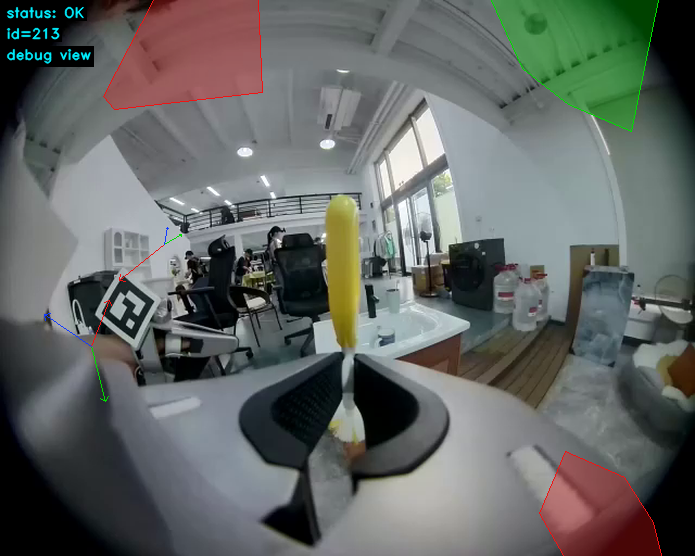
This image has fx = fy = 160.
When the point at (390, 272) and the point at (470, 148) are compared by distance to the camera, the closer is the point at (470, 148).
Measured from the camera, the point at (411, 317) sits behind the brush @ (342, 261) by 0.7 m.
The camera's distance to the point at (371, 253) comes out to 6.0 m.
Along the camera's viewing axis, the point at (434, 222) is 3.4 m out.
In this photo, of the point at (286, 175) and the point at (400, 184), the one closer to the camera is the point at (400, 184).
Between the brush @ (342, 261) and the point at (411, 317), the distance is 0.8 m.
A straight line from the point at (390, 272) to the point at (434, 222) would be 2.3 m long.
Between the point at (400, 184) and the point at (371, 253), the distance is 2.6 m.
